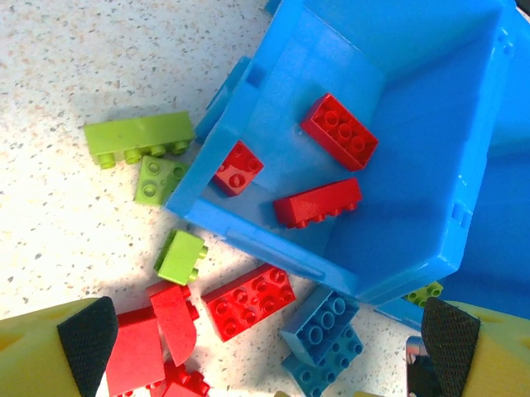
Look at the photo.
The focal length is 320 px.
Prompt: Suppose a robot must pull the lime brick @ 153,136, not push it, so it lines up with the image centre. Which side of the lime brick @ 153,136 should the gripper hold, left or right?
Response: Right.

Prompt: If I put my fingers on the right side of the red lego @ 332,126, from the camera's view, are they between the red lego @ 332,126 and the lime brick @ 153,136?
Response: No.

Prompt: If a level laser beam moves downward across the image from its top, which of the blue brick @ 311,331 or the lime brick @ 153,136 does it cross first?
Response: The lime brick.

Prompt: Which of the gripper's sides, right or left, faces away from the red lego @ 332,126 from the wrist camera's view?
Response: Left.

